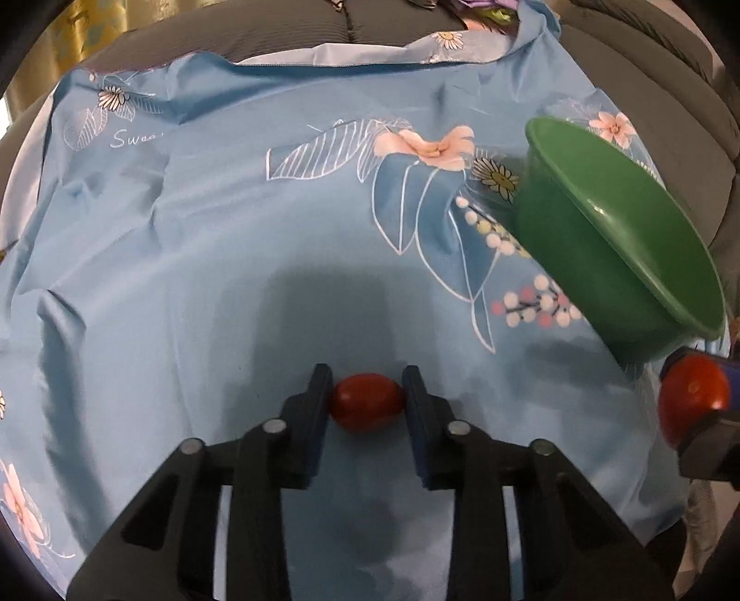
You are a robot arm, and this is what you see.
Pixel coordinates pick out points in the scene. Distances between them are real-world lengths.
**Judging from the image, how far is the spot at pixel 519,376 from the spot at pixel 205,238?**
Roughly 19.8 cm.

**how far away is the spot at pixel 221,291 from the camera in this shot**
Roughly 14.5 cm.

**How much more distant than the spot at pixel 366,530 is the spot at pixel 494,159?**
Roughly 15.1 cm.

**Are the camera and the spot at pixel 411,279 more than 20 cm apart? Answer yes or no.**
No.

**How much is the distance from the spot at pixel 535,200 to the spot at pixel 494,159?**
Roughly 15.5 cm.

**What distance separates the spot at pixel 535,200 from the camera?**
Roughly 12.4 cm.

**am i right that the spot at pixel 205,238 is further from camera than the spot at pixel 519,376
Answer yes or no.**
Yes.

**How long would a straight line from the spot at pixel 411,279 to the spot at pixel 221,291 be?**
Roughly 10.9 cm.

